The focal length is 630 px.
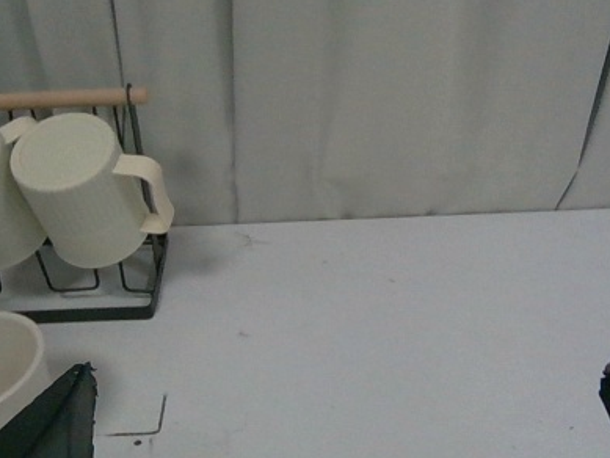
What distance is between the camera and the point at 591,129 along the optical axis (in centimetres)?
61.2

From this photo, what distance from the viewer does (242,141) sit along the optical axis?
58.8 centimetres

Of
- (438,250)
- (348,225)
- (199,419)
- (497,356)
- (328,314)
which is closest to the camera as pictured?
(199,419)

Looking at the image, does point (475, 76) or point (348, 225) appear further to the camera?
point (348, 225)

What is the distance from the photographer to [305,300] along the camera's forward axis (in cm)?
54.4

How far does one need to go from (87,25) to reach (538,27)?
0.381 meters

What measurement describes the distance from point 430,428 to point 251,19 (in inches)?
13.66

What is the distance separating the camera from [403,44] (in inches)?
21.47

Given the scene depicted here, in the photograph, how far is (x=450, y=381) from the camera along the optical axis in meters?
0.463

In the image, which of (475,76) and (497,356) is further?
(475,76)

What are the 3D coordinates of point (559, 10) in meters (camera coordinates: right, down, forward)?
(0.213, -0.184, 0.534)

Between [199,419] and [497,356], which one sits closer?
[199,419]

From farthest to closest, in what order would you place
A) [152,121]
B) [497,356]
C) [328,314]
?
1. [152,121]
2. [328,314]
3. [497,356]

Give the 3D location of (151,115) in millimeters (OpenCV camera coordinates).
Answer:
(-141, -104, 564)

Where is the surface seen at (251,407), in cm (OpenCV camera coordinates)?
(-3.8, 12.5, 43.9)

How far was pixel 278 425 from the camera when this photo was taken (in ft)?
1.396

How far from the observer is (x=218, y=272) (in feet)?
1.901

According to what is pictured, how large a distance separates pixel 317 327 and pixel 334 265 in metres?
0.089

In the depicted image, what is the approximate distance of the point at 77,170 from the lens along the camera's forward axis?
41.9 cm

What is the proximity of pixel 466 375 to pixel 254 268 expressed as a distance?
21.5 cm

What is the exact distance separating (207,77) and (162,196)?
0.142 m

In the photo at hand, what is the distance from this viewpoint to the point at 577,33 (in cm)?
54.6

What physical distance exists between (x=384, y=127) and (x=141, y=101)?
0.766 feet
